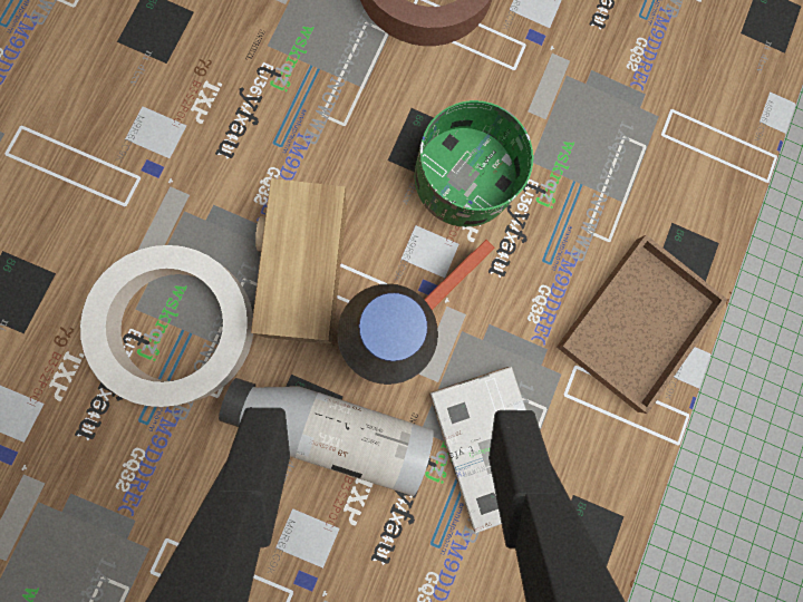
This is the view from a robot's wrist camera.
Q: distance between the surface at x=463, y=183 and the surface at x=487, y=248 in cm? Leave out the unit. 6.4
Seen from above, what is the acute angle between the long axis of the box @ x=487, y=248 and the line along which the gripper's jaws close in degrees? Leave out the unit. 45
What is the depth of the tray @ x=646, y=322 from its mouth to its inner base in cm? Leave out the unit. 1.1
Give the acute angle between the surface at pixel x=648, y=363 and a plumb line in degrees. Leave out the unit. 90
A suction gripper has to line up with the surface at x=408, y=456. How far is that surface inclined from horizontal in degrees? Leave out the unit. 9
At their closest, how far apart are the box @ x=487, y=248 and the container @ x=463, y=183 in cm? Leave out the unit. 1.7
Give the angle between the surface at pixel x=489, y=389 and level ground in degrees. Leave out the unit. 0
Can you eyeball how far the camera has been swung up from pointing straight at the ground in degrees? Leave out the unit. 8
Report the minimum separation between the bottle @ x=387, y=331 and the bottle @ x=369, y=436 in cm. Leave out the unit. 1.9
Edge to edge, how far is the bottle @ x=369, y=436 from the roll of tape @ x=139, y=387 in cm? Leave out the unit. 0.5
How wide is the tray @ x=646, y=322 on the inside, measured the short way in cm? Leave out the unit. 7.0
